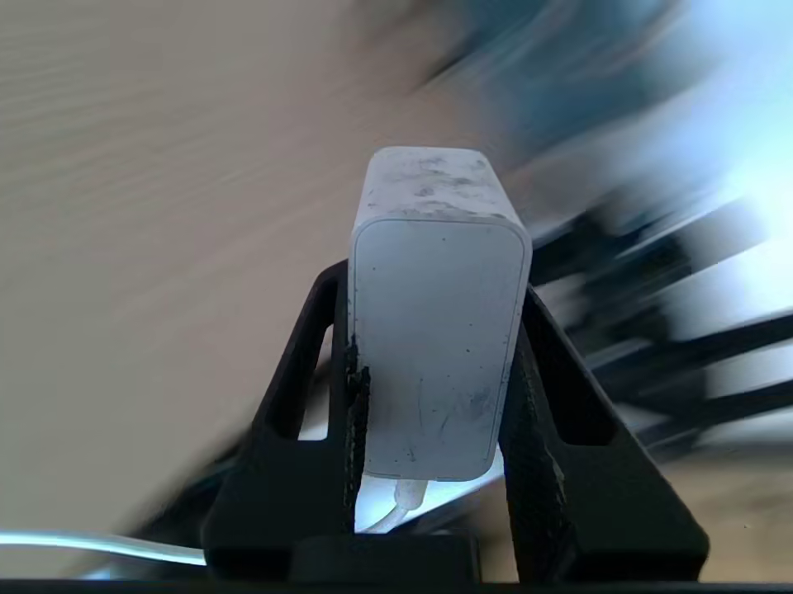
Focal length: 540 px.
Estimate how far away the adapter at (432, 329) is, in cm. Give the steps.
Actual span: about 2.9 cm
Edges: (349, 326), (517, 333)
Span in pixels = sqrt((517 - 349)^2 + (333 - 326)^2) = 168 px
Depth = focal length * actual span / span in pixels = 540 * 2.9 / 168 = 9.3 cm
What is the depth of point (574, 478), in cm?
7.2
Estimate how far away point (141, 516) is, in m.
0.363
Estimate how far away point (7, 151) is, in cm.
34.5
